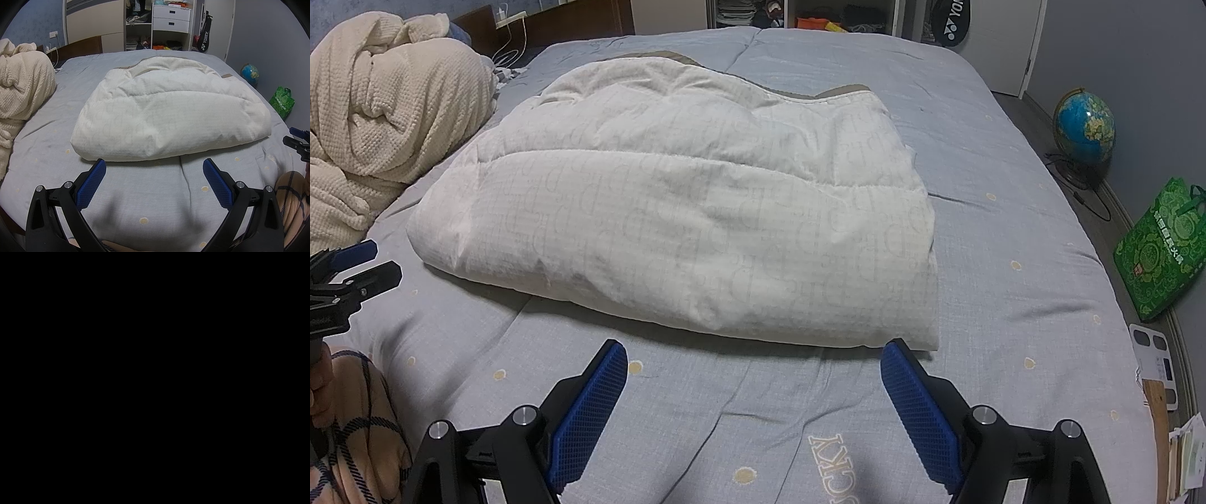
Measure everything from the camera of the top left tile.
[request] What is the distance between the camera and the cream quilt at pixel <170, 116>? Answer in a sentence.
[reply] The distance from the camera to the cream quilt at pixel <170, 116> is 0.190 m.
[request] How far back from the lens is point <95, 155>? Answer in a sentence.
[reply] From the lens, point <95, 155> is about 0.180 m away.
[request] Is point <133, 133> less than 0.08 m away from where the picture was taken? True or false?
[reply] false
